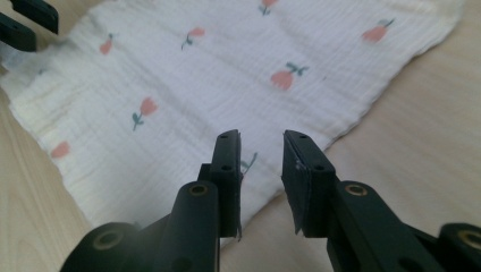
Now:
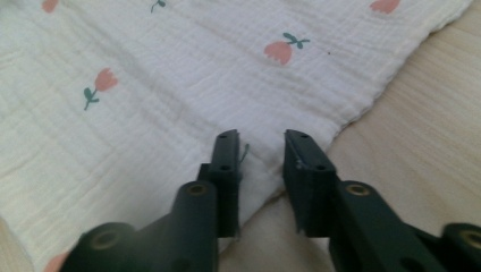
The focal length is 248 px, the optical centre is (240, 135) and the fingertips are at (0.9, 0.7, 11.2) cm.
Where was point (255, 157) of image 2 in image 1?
[262, 163]
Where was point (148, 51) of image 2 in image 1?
[179, 82]
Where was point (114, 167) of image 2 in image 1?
[155, 173]
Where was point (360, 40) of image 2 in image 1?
[351, 66]
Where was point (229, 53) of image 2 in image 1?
[243, 82]
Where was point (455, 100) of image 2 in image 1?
[432, 115]
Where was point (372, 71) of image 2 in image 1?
[360, 93]
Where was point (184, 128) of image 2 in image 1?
[207, 143]
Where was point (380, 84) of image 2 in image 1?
[366, 103]
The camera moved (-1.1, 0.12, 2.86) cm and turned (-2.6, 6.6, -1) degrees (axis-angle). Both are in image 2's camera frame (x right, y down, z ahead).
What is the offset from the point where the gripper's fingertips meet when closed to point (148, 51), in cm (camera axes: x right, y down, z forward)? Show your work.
Match in image 1: (179, 82)
Lens distortion: small, but the parallax is too slight for a reliable depth
Depth ≈ 14.9 cm
Right of the camera = (x − centre x) × depth ÷ focal length = (148 − 240) × 14.9 ÷ 248 = -5.5 cm
Down from the camera = (y − centre y) × depth ÷ focal length = (51 − 135) × 14.9 ÷ 248 = -5.0 cm
Offset = (right, down, depth) − fingertips = (-5.5, -5.0, 14.9) − (0.9, 0.7, 11.2) = (-6.4, -5.7, 3.7) cm
If I closed now, would that point be between the fingertips? no
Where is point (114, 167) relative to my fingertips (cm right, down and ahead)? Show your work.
Match in image 1: (155, 173)
Lens distortion: small
Without the rotation = (155, 173) rotated by (2.6, -6.6, 1) degrees = (122, 161)
Disparity in x = 122 − 114 = 8 px, too small to triangulate
Depth ≈ 10.7 cm
Right of the camera = (x − centre x) × depth ÷ focal length = (114 − 240) × 10.7 ÷ 248 = -5.4 cm
Down from the camera = (y − centre y) × depth ÷ focal length = (167 − 135) × 10.7 ÷ 248 = 1.4 cm
Offset = (right, down, depth) − fingertips = (-5.4, 1.4, 10.7) − (0.9, 0.7, 11.2) = (-6.3, 0.7, -0.5) cm
If I closed now, would that point be between the fingertips? no
